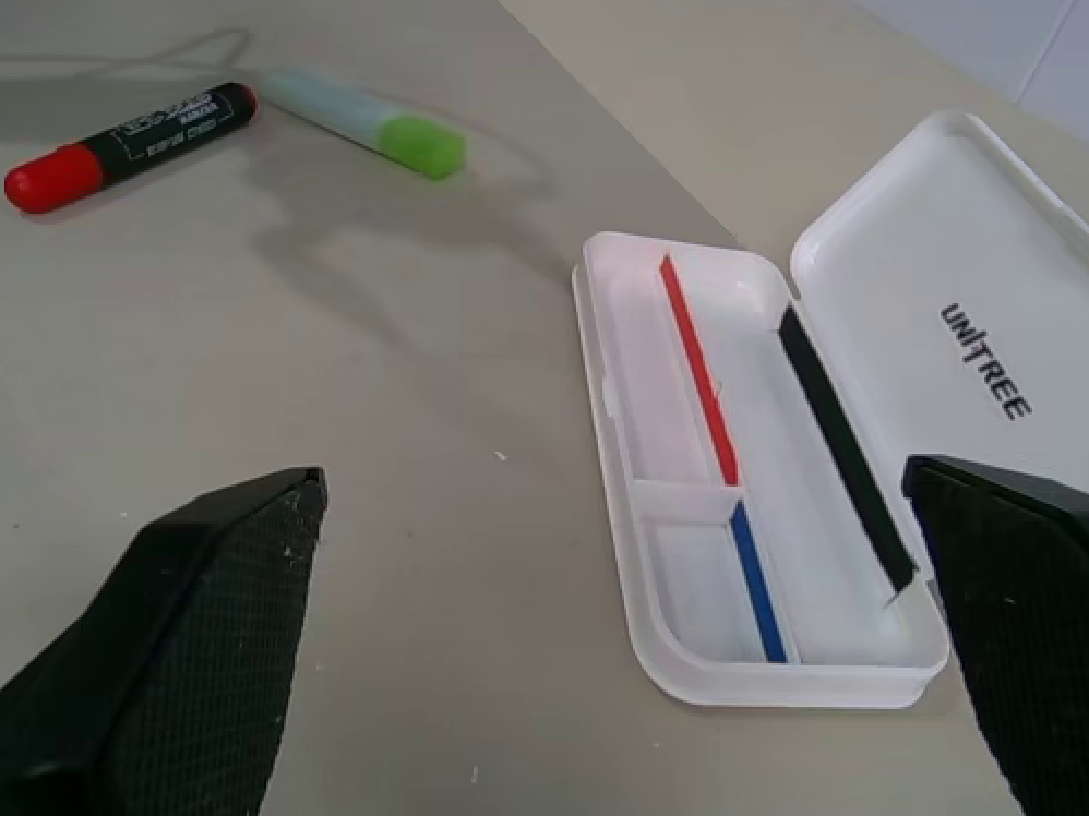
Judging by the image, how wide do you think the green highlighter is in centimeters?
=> 2.4cm
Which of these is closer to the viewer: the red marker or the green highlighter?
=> the red marker
